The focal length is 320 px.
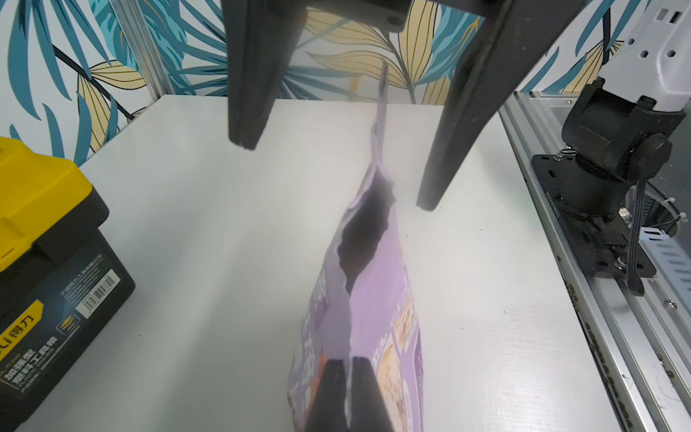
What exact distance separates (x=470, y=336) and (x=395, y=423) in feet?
0.756

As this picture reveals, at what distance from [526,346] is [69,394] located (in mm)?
419

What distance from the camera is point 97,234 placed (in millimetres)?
300

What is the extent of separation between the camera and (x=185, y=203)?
1.505 feet

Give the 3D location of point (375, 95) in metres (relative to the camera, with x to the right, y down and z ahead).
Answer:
(0.065, -0.246, 0.673)

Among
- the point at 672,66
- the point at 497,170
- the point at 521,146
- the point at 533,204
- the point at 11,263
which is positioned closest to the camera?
the point at 11,263

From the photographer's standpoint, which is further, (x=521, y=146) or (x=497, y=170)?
(x=521, y=146)

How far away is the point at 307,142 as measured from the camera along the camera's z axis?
55.0cm

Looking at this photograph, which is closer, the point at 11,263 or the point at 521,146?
the point at 11,263

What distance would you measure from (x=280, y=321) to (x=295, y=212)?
0.483 feet

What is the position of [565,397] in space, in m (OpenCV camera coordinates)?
(0.186, 0.142, 0.280)

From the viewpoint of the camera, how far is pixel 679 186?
0.440 metres

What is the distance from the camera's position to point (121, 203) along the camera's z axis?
1.513ft

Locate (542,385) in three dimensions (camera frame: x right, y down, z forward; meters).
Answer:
(0.171, 0.136, 0.286)

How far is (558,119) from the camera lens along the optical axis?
0.563 metres

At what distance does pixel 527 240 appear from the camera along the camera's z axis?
392 mm

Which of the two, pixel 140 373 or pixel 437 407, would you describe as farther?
pixel 140 373

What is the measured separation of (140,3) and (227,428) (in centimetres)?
72.6

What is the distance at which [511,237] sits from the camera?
0.395 m

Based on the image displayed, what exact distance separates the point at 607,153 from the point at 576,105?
59 mm

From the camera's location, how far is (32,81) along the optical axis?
474 millimetres

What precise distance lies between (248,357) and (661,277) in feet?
1.444

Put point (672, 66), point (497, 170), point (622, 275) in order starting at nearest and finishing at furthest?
point (672, 66) → point (622, 275) → point (497, 170)
